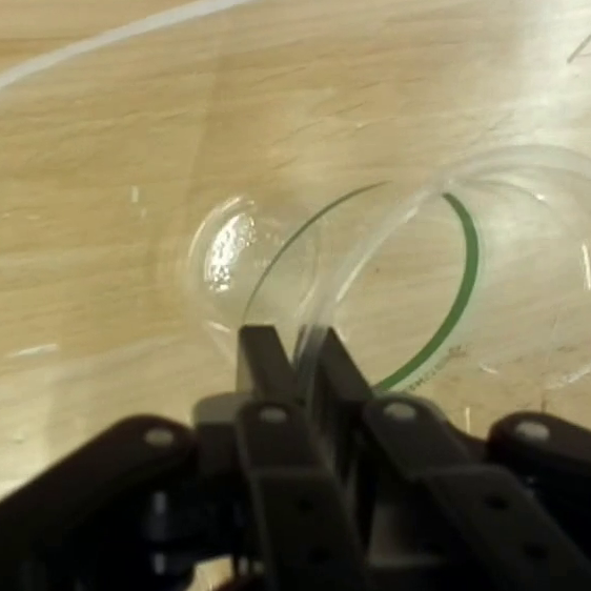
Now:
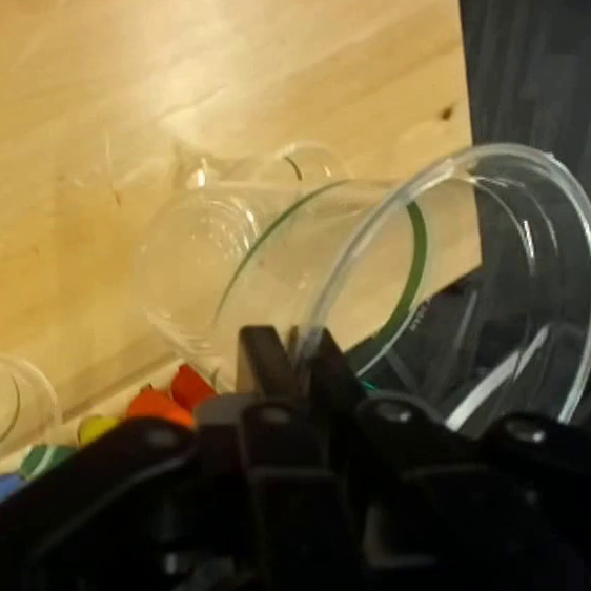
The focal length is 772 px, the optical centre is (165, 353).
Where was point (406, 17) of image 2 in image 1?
out of view
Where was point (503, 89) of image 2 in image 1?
out of view
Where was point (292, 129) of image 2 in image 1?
out of view
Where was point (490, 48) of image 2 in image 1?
out of view
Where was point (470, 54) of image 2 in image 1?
out of view
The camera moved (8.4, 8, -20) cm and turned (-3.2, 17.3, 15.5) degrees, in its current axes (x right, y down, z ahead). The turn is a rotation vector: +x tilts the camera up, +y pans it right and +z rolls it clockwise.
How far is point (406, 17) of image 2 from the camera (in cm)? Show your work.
Match in image 1: out of view, so can't triangulate
Depth by eye: about 59.1 cm
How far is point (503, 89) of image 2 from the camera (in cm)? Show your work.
Match in image 1: out of view, so can't triangulate
Depth by eye: about 197.0 cm
